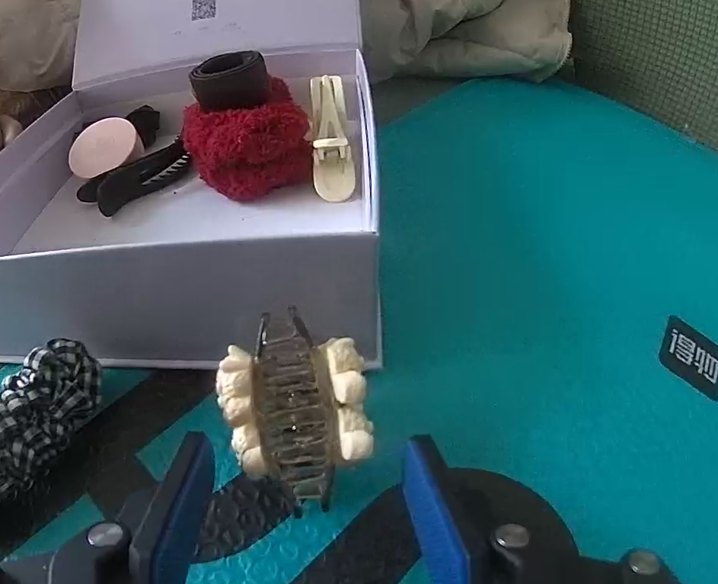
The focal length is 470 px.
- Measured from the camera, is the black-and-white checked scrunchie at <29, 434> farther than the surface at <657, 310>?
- Nope.
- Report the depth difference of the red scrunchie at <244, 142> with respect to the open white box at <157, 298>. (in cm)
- 7.5 cm.
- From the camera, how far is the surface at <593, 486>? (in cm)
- 14.1 cm.
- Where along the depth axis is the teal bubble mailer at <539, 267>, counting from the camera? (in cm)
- 22.0 cm.
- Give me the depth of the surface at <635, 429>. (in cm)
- 15.6 cm.
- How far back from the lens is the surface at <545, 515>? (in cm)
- 13.5 cm.
